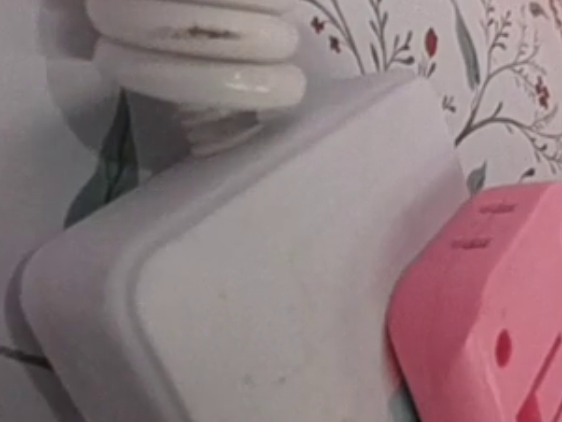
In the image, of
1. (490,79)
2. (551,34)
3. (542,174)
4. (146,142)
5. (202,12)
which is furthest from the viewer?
(551,34)

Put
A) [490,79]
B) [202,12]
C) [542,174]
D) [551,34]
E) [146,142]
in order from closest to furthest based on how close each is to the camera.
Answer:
[202,12]
[146,142]
[490,79]
[542,174]
[551,34]

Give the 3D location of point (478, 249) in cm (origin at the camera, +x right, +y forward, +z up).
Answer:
(3.1, 9.6, -0.6)

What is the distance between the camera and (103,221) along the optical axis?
0.263ft

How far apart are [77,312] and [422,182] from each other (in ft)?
0.20

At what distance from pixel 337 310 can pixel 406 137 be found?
0.03 m

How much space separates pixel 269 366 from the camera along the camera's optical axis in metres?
0.08

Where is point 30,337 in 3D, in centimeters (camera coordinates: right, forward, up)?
(-3.6, 8.6, -1.8)

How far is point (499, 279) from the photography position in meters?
0.09

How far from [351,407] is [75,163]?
2.17 inches

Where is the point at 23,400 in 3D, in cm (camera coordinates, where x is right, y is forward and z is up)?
(-3.7, 8.4, -2.7)

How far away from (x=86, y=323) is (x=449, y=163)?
0.07m

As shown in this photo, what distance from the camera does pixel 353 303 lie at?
0.294ft

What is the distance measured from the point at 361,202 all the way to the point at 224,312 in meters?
0.03

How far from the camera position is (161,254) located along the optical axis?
6.8cm

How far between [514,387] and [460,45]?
12.7 centimetres

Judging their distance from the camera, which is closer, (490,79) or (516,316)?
(516,316)

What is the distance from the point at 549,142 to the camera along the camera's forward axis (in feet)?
0.79

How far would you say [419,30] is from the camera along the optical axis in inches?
6.75

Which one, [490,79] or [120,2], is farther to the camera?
[490,79]

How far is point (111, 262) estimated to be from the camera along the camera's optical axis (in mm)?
67

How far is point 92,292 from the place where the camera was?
0.07 metres
